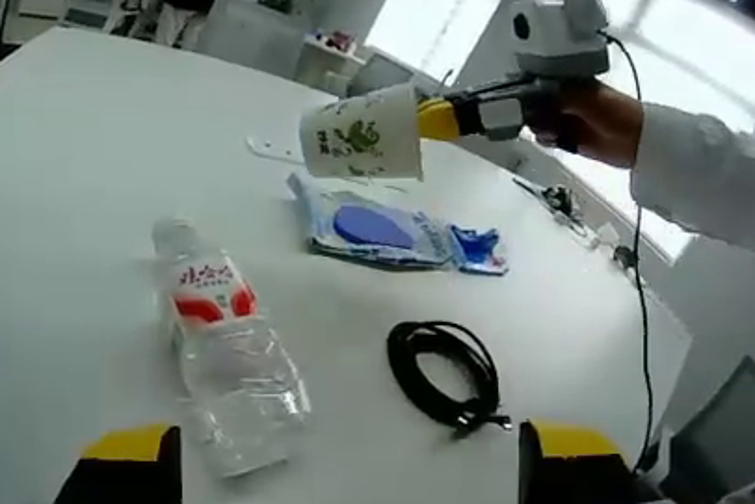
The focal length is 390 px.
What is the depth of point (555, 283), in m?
0.691
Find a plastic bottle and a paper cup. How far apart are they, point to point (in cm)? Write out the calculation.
Plastic bottle: pixel (240, 380), depth ~ 18.2 cm
Paper cup: pixel (361, 134), depth ~ 26.4 cm
Gap across the image ~ 15.9 cm
Depth gap = 26.4 - 18.2 = 8.2 cm
Total distance = sqrt(gap across the image**2 + depth gap**2) = sqrt(15.9**2 + 8.2**2) = 17.9 cm
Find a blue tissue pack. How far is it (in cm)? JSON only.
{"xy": [352, 227], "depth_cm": 43.7}
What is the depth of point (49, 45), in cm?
52.7
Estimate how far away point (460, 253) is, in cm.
51.5
